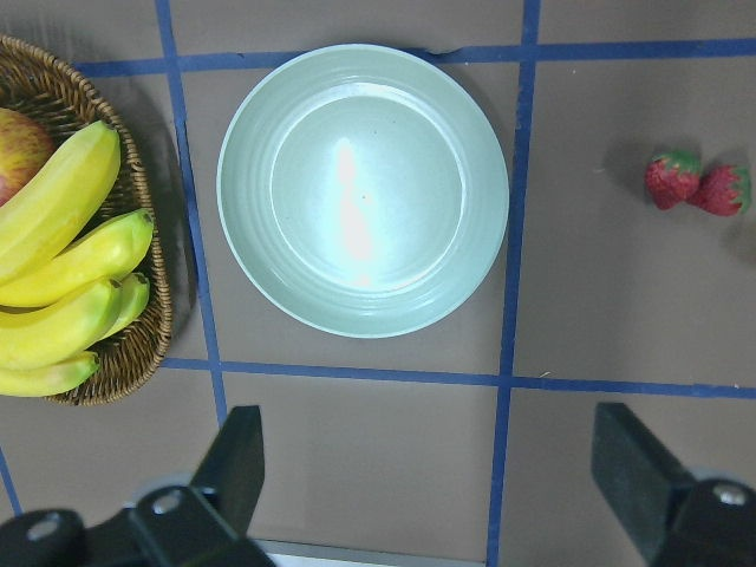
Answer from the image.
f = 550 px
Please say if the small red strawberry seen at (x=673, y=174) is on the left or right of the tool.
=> Right.
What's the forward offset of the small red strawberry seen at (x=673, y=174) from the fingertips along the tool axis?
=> 19.5 cm.
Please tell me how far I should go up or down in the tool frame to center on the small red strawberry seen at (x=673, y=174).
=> Up by 6.6 cm.
